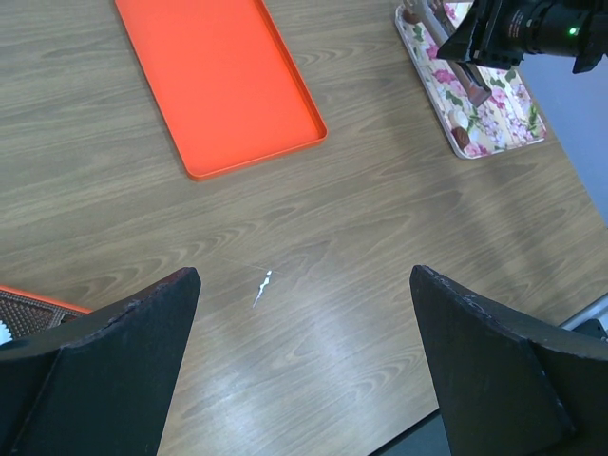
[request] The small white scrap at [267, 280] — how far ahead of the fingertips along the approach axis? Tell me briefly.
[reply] Close to 15.9 cm.
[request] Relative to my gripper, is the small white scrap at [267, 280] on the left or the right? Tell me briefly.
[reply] Should be left.
